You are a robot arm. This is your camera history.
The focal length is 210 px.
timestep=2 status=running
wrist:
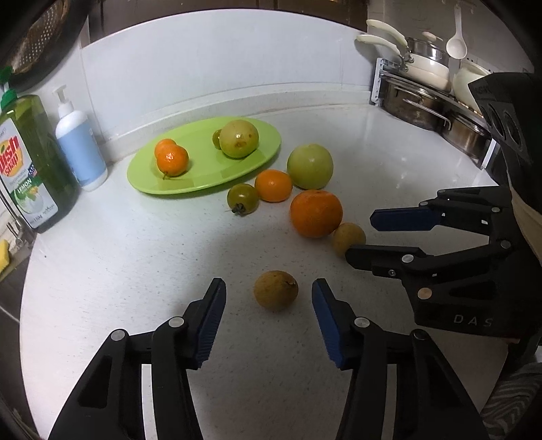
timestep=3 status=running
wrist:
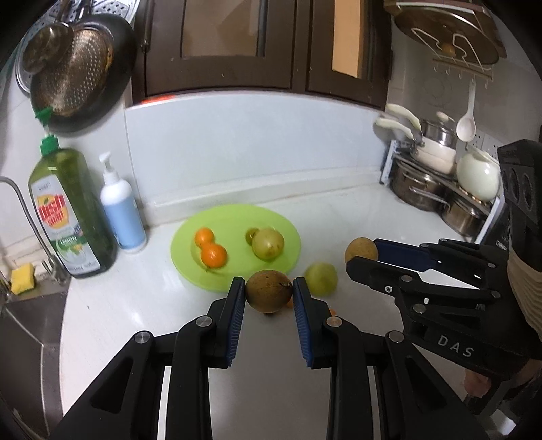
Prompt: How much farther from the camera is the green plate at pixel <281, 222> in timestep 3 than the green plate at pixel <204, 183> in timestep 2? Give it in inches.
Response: 7.7 in

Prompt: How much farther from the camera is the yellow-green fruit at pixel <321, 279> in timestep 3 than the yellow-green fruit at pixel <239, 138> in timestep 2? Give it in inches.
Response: 1.8 in

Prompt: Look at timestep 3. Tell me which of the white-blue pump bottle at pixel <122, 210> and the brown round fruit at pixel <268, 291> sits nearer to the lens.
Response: the brown round fruit

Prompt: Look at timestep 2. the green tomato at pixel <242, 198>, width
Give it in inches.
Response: 1.1 in

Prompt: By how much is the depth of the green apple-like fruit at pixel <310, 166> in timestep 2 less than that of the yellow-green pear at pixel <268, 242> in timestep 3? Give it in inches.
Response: 4.6 in

